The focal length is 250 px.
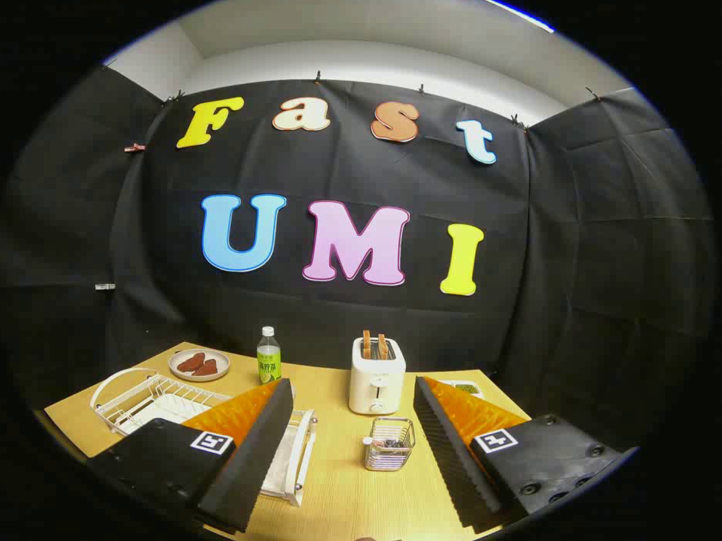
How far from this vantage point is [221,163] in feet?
2.524

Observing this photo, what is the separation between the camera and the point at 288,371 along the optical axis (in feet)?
2.307

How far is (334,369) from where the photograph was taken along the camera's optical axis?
76.6 centimetres

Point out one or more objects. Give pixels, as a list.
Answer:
- desk [336, 492]

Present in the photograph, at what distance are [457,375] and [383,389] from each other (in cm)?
39.5

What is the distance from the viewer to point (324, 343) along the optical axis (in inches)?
32.51

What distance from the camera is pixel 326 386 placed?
646mm

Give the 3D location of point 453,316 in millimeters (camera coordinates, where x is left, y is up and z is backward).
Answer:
(-348, -199, -890)

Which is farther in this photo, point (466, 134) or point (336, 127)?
point (466, 134)

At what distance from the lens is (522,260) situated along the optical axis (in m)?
0.933

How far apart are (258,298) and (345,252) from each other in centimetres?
34.5

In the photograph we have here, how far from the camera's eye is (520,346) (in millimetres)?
889

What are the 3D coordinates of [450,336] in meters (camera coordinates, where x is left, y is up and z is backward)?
(-0.345, -0.286, -0.891)

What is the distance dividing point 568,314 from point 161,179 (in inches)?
68.82

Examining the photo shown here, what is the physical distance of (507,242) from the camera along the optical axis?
3.030ft

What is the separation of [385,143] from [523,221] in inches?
27.61
